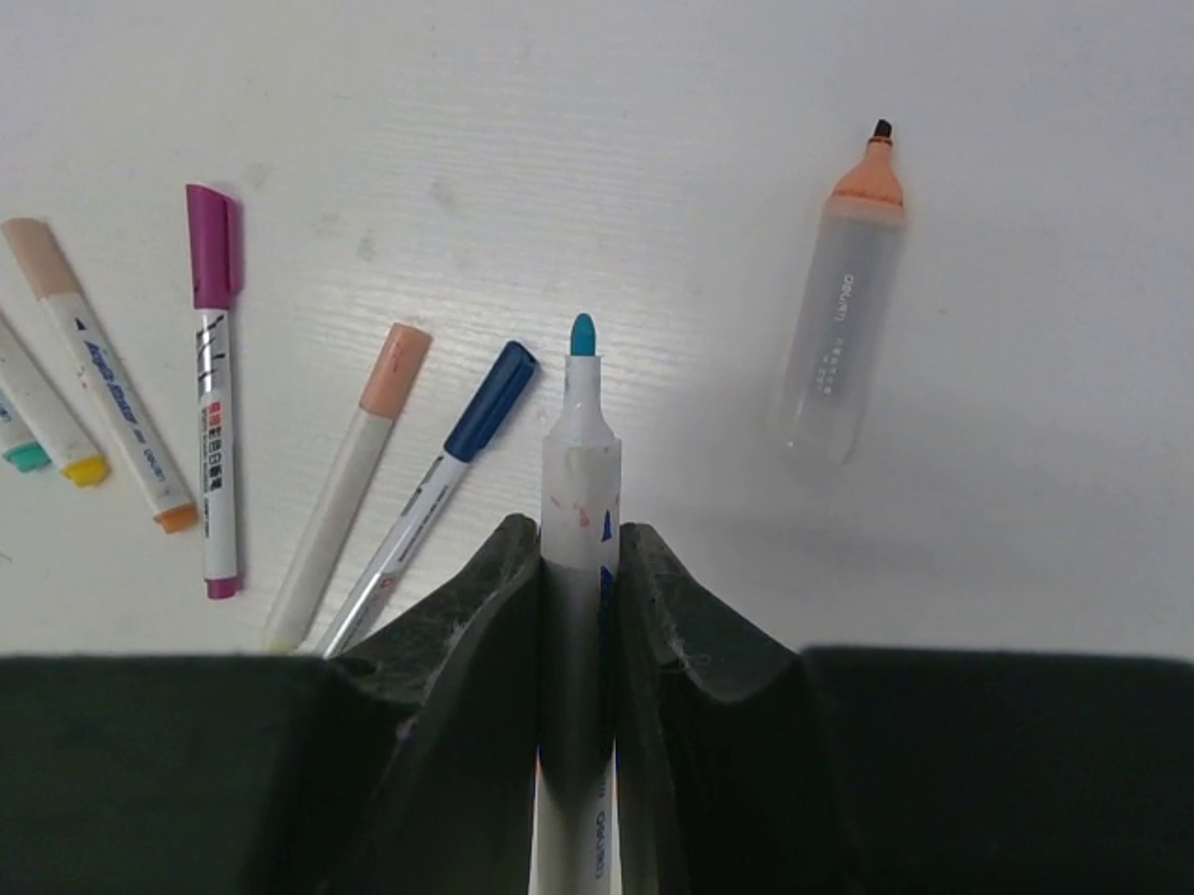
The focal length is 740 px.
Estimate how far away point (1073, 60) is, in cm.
22.0
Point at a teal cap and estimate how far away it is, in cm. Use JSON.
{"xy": [30, 455], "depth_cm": 25.9}
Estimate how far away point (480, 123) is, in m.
0.242
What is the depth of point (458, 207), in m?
0.244
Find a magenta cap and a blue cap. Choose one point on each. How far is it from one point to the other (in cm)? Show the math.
Magenta cap: at (213, 215), depth ≈ 24.5 cm
Blue cap: at (512, 371), depth ≈ 23.4 cm
Gap across the image ≈ 11.6 cm
Depth gap = 24.5 - 23.4 = 1.1 cm
Total distance = √(gap across the image² + depth gap²) = √(11.6² + 1.1²) = 11.7 cm
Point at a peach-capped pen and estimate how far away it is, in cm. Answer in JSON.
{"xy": [392, 381], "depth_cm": 24.1}
